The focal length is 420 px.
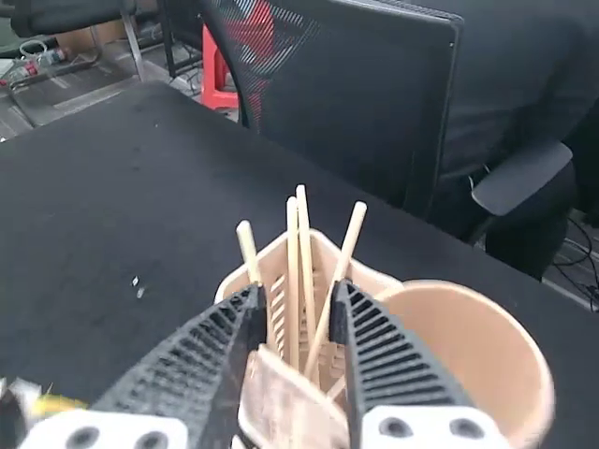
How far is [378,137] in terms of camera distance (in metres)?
0.55

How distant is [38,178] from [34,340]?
221mm

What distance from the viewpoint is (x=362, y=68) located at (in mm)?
453

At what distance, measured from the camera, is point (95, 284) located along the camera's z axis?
39.6 centimetres

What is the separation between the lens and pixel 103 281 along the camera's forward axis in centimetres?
39.9

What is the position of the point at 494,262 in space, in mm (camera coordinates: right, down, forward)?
(200, 43, 425)

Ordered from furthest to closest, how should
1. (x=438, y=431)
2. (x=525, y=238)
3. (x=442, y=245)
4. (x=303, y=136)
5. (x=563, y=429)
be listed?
(x=525, y=238) → (x=303, y=136) → (x=442, y=245) → (x=563, y=429) → (x=438, y=431)

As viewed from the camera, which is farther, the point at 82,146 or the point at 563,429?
the point at 82,146

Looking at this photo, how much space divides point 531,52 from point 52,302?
704 millimetres

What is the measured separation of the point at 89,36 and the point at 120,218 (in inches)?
82.70

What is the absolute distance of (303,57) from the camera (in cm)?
49.6

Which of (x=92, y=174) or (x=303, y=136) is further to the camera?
(x=303, y=136)

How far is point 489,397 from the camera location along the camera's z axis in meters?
0.18

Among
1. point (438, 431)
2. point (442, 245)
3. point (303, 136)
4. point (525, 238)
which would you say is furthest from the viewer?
point (525, 238)

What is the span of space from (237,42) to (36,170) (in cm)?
30.4

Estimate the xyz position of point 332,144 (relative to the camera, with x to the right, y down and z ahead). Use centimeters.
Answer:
(5.4, -10.6, 59.8)

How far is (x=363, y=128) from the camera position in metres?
0.54

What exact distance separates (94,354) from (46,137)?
1.085 feet

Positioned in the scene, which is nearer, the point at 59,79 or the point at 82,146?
the point at 82,146

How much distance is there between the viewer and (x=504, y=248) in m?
0.99

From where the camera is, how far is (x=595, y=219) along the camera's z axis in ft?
4.46

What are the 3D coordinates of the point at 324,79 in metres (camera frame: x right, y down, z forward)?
(0.036, -0.168, 0.507)

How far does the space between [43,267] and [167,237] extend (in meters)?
0.12
